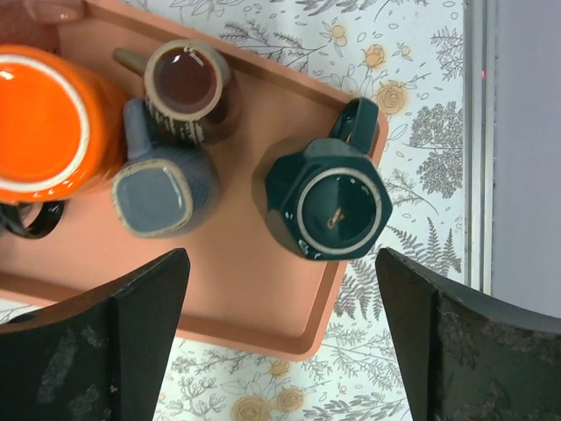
1. Which of the orange pot at x=63, y=148 and the tray at x=258, y=298 is the closer one to the gripper's fingertips?
the orange pot
2. Answer down or up: on screen, which way is the tray at x=258, y=298 from the handle at x=353, y=127?
down
3. For the gripper to distance itself from the handle at x=353, y=127, does it need to move left or right?
left
